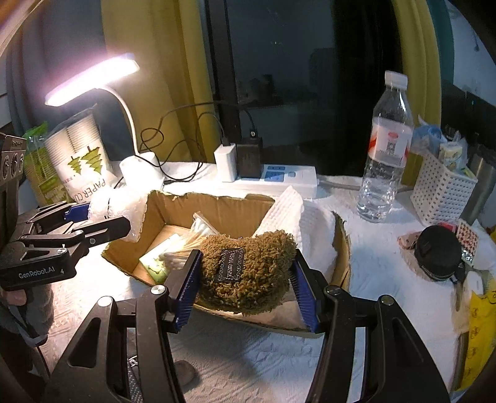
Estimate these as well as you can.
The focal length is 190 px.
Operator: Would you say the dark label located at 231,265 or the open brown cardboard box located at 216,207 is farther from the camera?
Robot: The open brown cardboard box is further away.
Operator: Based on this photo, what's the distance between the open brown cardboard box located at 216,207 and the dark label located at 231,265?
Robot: Close to 144 mm.
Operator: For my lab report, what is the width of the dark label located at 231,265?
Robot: 14 mm wide.
